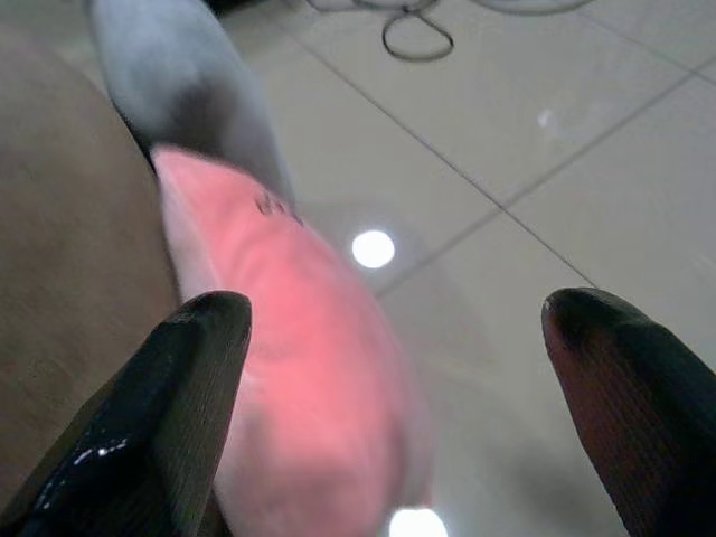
Which object, the point at [119, 106] or the point at [576, 92], has more distance to the camera?
1. the point at [576, 92]
2. the point at [119, 106]
1
How far does the point at [432, 242] lie from the point of view of this shot?
1. 341 millimetres
2. 491 millimetres
3. 237 millimetres
4. 707 millimetres
4
how far away is the point at [432, 242] from the point at [576, 92]
1. 449 millimetres
2. 254 millimetres
3. 794 millimetres
1
is the point at [313, 520] nearer to camera compared to the point at [609, 441]
1. Yes
2. No
2
